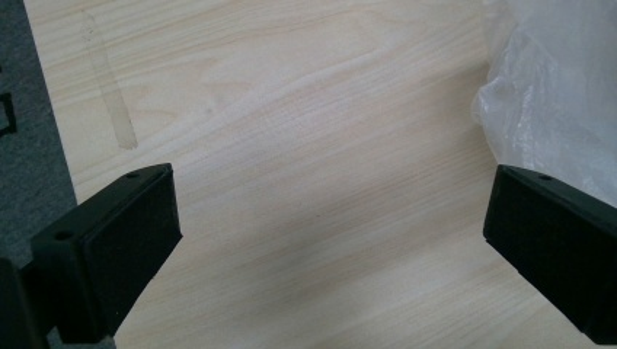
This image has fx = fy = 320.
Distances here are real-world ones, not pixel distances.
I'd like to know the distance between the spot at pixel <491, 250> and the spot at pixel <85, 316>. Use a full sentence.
The straight-line distance between the spot at pixel <491, 250> and the spot at pixel <85, 316> is 15.8 cm.
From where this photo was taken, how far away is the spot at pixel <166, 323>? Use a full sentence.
Measured from the camera, the spot at pixel <166, 323> is 14.2 cm away.
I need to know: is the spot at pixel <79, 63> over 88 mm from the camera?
Yes
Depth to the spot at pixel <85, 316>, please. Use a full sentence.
The spot at pixel <85, 316> lies at roughly 6.0 cm from the camera.
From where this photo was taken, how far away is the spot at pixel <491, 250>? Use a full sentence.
In this image, the depth of the spot at pixel <491, 250> is roughly 14.9 cm.
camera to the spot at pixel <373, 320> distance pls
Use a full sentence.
In this image, the depth of the spot at pixel <373, 320> is roughly 14.3 cm.
